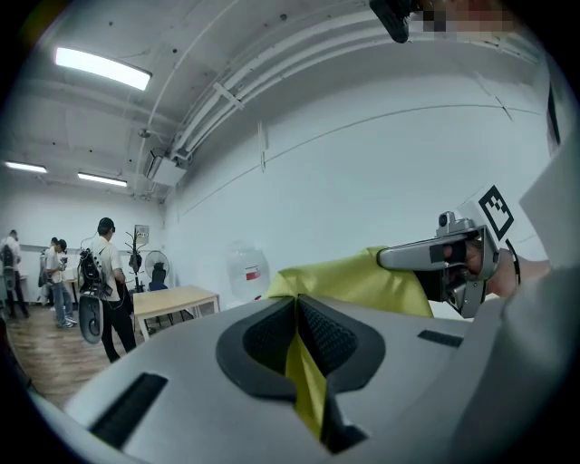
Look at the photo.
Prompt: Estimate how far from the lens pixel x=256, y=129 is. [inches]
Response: Its depth is about 55.8 in.

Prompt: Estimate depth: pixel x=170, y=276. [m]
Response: It's roughly 2.801 m from the lens.

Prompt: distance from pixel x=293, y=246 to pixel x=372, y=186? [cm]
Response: Roughly 71.0 cm.

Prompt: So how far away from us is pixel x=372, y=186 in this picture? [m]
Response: That's 0.789 m.

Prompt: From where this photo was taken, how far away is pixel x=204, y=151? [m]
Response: 2.156 m, roughly.

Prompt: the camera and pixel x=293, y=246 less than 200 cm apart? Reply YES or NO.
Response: YES

